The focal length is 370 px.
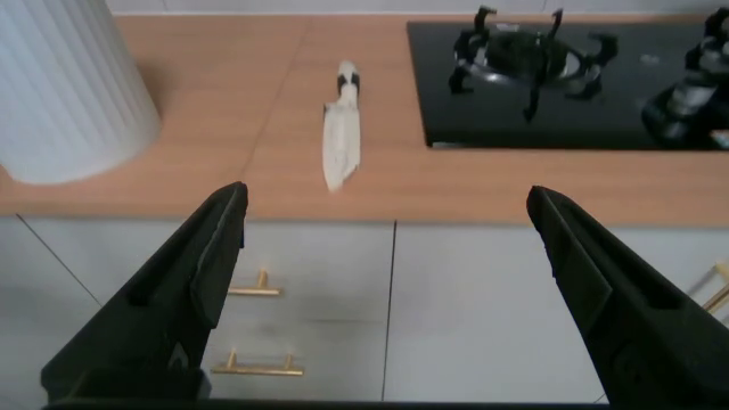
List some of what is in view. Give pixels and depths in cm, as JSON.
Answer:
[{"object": "knife", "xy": [342, 130], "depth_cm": 37.3}]

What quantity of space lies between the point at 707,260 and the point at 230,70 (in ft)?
2.050

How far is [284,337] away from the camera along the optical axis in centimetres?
59.3

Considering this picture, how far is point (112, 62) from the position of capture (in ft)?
1.211

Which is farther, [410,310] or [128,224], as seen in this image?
[410,310]

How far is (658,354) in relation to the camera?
0.068m

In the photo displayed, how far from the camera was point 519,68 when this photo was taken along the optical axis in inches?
19.50

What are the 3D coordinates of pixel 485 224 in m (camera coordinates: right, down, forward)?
(0.122, 0.020, 0.368)

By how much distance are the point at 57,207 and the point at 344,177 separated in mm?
278

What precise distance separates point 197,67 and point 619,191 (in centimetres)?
53.4

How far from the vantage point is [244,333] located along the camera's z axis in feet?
1.948

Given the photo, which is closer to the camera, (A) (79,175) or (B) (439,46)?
(A) (79,175)

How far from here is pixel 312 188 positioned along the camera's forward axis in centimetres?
35.4

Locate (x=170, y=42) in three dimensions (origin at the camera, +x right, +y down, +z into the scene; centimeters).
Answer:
(-30.2, -25.4, 57.9)

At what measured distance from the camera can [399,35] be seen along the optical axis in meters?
0.570

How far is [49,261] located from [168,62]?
303 millimetres

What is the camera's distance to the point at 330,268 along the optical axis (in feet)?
1.491
